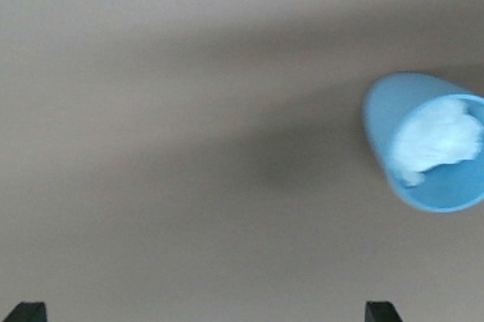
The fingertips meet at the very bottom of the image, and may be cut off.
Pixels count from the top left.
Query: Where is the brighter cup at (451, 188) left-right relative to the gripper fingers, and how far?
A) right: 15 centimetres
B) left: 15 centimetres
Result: A)
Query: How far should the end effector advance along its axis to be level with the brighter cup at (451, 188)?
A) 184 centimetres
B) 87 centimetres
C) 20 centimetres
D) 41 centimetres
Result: C)
